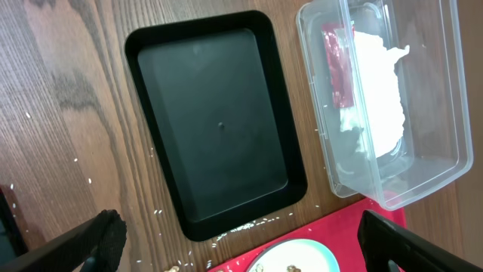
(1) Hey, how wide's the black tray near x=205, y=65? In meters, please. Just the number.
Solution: 0.196
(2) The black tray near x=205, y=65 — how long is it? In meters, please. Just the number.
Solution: 0.283
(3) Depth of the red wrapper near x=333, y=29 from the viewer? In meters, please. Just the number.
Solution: 0.382
